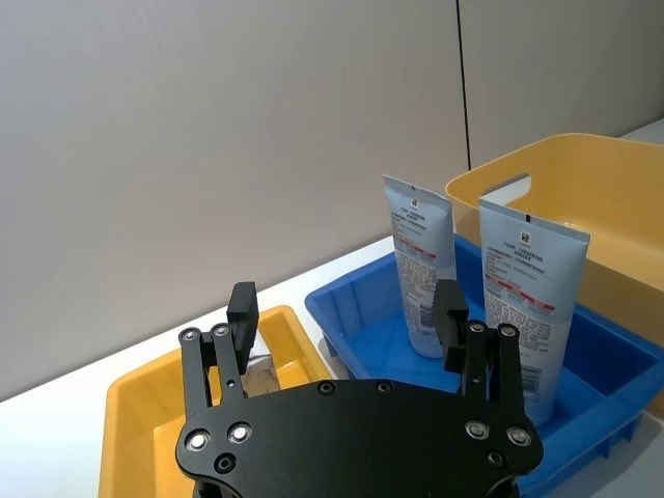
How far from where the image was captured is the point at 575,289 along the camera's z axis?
0.237 metres

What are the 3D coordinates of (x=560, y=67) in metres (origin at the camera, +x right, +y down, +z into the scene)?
(0.339, -0.268, 0.597)

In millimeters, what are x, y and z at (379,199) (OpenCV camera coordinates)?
(66, -69, 569)

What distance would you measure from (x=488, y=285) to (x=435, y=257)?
0.158 ft

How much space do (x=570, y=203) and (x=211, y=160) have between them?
43.1cm

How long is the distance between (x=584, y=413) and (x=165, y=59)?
0.433 meters

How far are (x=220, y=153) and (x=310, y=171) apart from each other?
0.370 feet

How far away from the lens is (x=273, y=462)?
0.099 meters

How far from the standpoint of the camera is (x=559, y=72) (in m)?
0.599

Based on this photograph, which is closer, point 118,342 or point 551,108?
point 118,342

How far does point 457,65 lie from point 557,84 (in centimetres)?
19.9

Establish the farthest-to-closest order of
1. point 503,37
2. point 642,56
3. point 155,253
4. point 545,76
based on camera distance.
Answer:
point 642,56 > point 545,76 > point 503,37 > point 155,253

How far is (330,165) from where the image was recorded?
1.671 feet

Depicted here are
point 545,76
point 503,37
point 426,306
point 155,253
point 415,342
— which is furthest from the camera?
point 545,76

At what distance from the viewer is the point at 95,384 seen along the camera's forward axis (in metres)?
0.470

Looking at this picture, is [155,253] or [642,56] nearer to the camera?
[155,253]

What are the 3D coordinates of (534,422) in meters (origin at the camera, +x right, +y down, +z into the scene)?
(0.154, 0.132, 0.307)

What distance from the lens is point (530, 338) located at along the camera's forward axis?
10.42 inches

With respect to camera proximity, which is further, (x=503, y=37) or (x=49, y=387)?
(x=503, y=37)

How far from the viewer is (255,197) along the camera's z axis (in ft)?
1.583

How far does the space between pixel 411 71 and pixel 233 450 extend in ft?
1.625

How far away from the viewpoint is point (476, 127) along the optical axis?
1.924 feet

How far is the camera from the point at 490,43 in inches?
20.88
